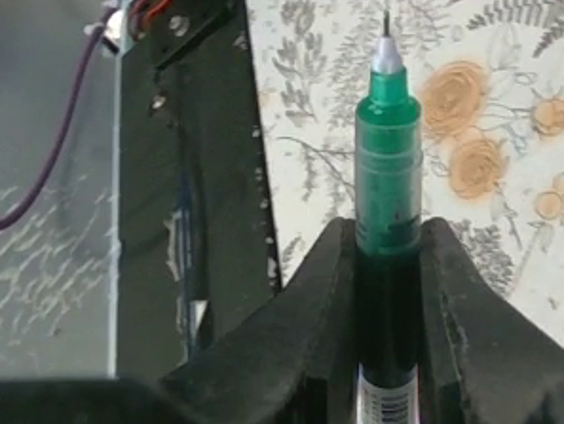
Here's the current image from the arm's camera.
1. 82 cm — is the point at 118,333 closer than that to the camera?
Yes
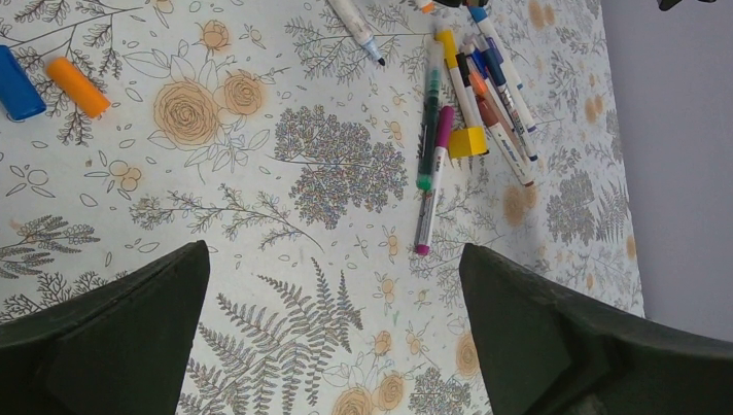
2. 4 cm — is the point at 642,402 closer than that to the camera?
No
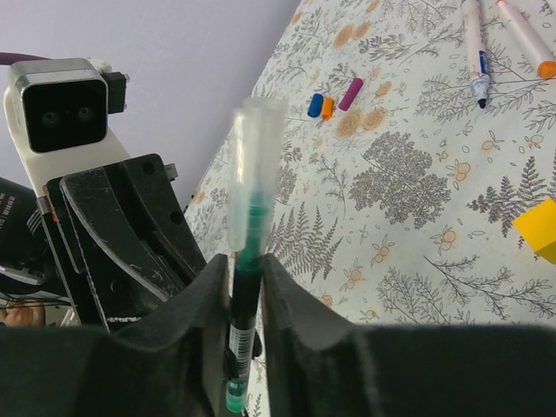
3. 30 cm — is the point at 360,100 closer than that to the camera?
No
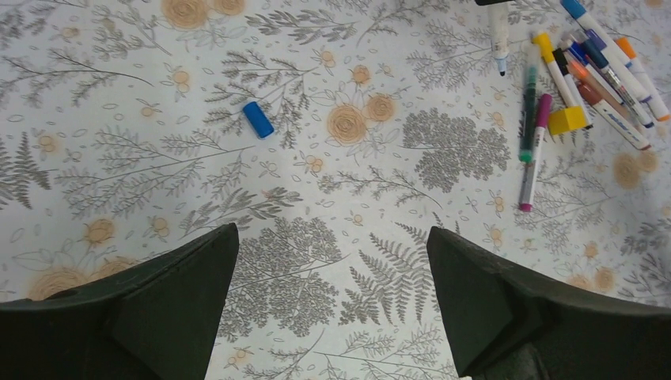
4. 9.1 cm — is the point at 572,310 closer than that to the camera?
Yes
